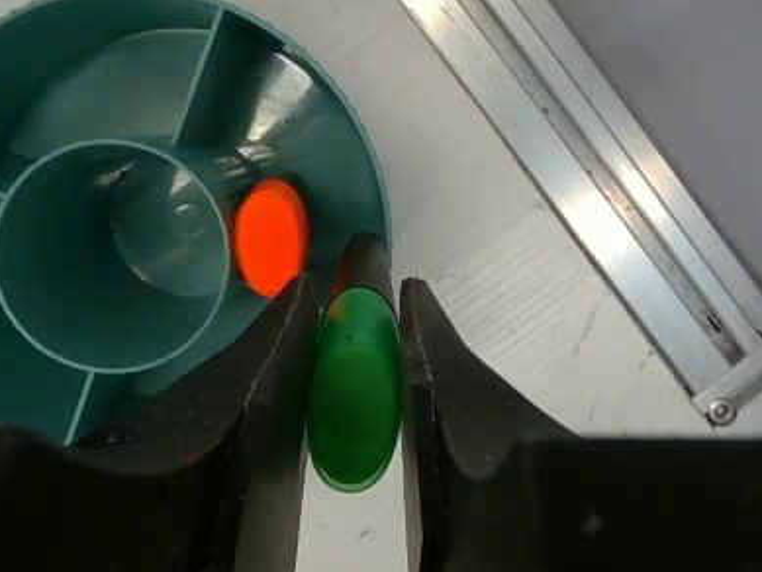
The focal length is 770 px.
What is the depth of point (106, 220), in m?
0.29
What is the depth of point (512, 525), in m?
0.03
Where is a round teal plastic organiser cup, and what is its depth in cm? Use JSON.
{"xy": [71, 171], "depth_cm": 21.9}
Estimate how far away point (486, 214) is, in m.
0.32
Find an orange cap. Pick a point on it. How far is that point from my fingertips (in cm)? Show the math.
Where the fingertips would meet: pixel (359, 298), depth ≈ 14.9 cm
Orange cap: pixel (271, 222), depth ≈ 19.3 cm
Forward = object depth - fingertip depth = 19.3 - 14.9 = 4.4 cm
Right of the fingertips ≈ -2.4 cm
Down from the fingertips ≈ -1.4 cm
Distance = √(forward² + right² + down²) = √(4.4² + (-2.4)² + (-1.4)²) = 5.2 cm
